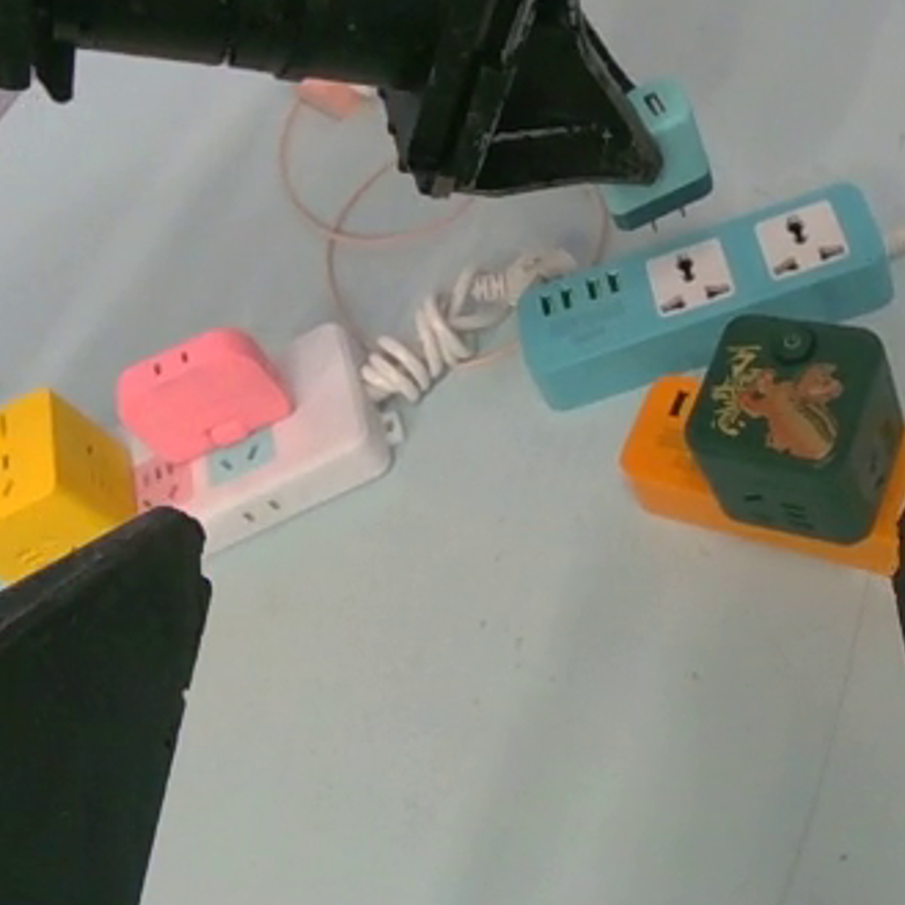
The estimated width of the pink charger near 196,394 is 6.9 cm.
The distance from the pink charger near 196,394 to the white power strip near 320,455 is 5.9 cm.
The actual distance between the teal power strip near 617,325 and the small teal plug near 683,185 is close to 8.3 cm.
